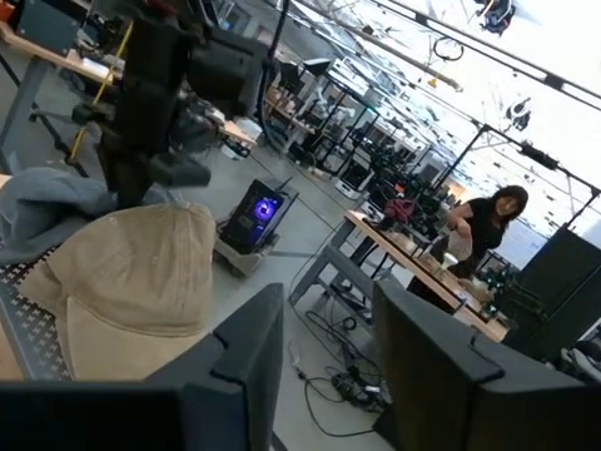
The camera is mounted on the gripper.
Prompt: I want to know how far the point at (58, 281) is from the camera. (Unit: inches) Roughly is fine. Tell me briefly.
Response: The distance between the lens and the point at (58, 281) is 16 inches.

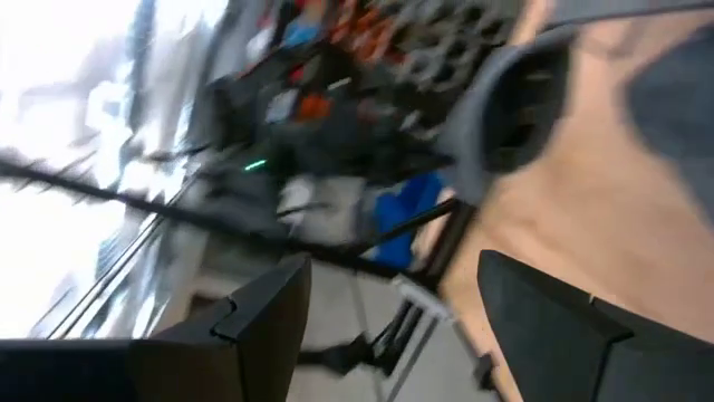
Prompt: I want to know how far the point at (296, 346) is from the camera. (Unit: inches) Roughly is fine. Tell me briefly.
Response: The distance between the lens and the point at (296, 346) is 4 inches.

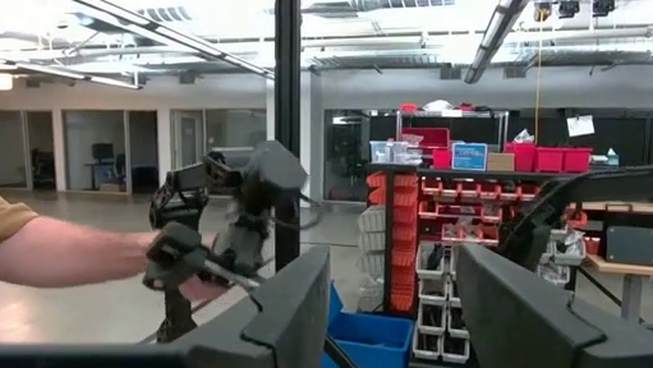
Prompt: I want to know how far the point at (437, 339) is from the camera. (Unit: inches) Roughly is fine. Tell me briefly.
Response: The distance between the lens and the point at (437, 339) is 95 inches.

